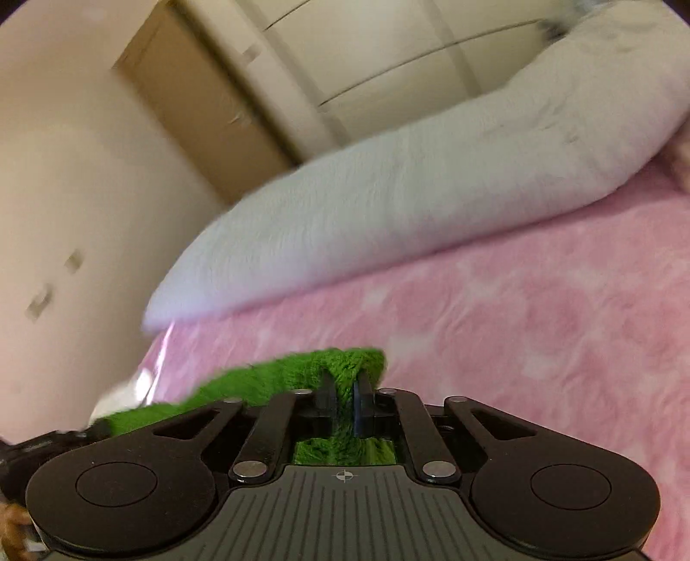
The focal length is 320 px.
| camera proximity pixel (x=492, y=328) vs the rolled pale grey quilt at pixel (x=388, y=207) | Pixel (x=492, y=328) |
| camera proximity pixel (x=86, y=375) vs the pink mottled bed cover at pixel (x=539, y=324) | The pink mottled bed cover at pixel (x=539, y=324) |
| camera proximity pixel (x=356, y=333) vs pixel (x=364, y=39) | Pixel (x=356, y=333) |
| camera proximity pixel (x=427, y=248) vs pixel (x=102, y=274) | Pixel (x=427, y=248) |
